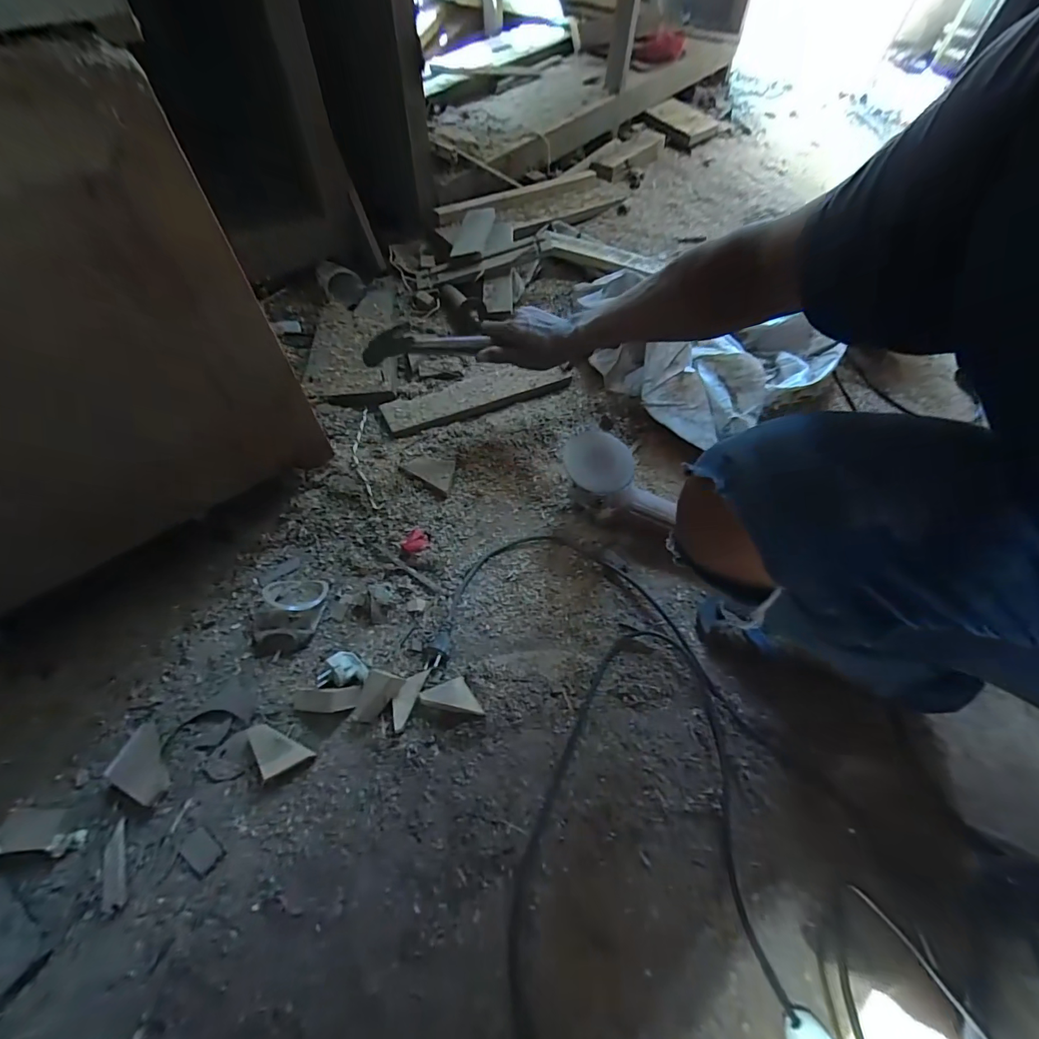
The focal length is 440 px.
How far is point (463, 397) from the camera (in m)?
0.759
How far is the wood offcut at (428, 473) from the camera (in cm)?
68.8
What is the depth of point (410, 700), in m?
0.510
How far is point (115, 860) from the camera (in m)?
0.429
